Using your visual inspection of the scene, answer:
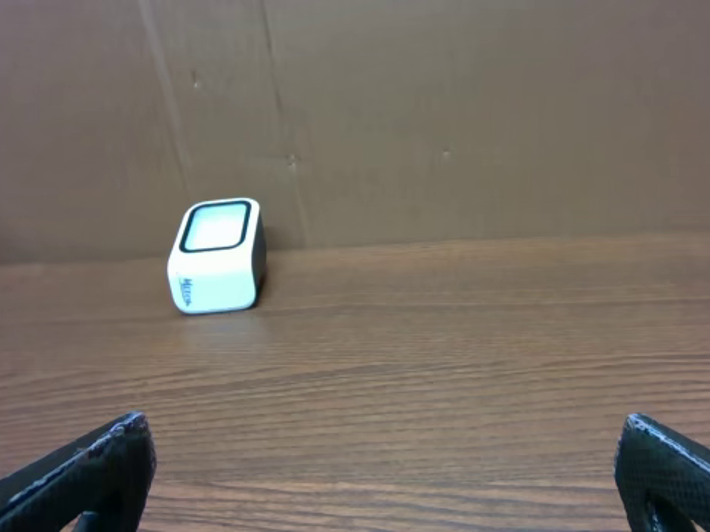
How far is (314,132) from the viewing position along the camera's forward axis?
1.947ft

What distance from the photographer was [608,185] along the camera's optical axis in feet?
1.878

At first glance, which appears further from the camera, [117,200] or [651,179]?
[117,200]

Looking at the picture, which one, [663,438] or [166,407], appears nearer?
[663,438]

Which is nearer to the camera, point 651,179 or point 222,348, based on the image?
point 222,348

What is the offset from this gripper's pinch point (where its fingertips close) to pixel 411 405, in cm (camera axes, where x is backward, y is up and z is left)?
(-26.4, -7.0, -3.8)

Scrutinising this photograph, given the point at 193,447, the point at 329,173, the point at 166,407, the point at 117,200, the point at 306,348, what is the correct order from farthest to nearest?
1. the point at 117,200
2. the point at 329,173
3. the point at 306,348
4. the point at 166,407
5. the point at 193,447

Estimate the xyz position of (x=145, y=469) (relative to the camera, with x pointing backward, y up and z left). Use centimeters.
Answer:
(-9.6, -4.0, 4.1)

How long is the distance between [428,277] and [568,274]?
153 mm

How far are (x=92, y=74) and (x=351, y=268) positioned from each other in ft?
1.296

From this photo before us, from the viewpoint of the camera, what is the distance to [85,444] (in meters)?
0.079

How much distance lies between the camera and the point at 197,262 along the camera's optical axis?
19.91 inches

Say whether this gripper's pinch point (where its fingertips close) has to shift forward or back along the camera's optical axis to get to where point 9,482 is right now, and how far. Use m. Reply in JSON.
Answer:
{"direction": "back", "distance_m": 0.027}

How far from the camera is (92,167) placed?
2.145 ft

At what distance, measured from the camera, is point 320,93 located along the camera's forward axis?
57.2cm

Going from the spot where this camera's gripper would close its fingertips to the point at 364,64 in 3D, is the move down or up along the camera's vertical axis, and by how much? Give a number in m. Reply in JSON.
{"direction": "up", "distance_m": 0.267}

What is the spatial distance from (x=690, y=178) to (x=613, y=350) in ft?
1.027

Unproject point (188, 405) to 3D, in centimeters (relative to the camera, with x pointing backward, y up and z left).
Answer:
(-39.1, -11.2, 13.2)

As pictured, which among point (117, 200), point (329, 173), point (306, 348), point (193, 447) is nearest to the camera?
point (193, 447)

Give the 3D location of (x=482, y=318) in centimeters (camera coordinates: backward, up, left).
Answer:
(-45.3, -5.0, -12.3)

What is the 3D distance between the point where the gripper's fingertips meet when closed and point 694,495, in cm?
5.3

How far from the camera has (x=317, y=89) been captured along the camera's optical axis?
0.571 metres

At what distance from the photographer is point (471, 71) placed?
53.8cm

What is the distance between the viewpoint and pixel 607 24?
0.498m

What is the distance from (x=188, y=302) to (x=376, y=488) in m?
0.308

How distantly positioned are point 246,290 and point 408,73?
12.06 inches

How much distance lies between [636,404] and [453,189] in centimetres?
34.3
